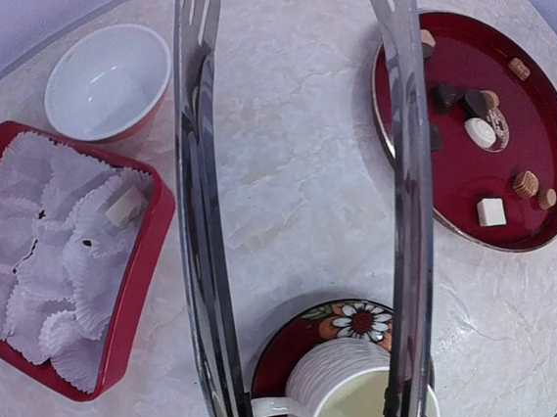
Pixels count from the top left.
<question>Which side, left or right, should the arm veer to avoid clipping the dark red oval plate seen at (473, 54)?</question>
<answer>Left</answer>
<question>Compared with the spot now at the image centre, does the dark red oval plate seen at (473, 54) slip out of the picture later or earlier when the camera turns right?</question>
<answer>Later</answer>
